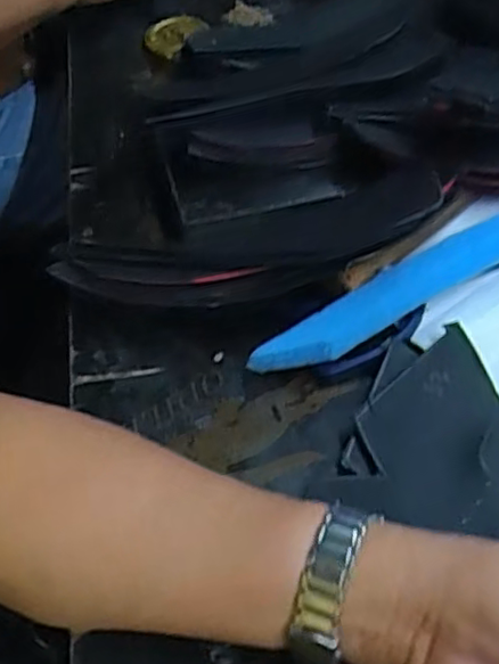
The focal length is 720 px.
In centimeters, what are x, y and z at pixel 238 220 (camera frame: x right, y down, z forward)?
(-0.7, -7.0, 45.2)

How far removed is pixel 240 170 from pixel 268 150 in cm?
2.2

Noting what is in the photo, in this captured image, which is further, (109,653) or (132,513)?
(109,653)

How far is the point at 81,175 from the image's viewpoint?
0.510m

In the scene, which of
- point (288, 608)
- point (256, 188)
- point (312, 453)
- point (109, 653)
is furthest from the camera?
point (256, 188)

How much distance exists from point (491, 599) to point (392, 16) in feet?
1.383

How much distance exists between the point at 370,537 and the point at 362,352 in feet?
0.458

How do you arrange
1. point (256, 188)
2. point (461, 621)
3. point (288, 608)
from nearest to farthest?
point (461, 621), point (288, 608), point (256, 188)

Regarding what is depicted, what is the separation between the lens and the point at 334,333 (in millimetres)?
381

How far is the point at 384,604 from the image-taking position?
26.1 cm

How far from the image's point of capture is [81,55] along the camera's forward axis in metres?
0.616

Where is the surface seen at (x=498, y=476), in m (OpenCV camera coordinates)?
(0.117, 0.068, 0.347)

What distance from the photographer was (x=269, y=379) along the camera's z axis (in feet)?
1.318

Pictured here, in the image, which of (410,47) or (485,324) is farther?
(410,47)

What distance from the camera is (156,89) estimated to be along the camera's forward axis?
1.791 ft

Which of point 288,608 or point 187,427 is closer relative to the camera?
point 288,608

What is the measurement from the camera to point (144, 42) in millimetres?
591

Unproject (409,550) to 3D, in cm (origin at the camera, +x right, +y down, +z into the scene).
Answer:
(5.7, 7.8, 26.3)

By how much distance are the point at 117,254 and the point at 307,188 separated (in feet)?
0.416

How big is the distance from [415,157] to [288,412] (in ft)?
0.565

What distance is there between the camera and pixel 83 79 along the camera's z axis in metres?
0.616

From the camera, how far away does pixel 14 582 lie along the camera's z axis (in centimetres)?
29.5

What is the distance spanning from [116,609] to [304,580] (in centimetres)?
7.8
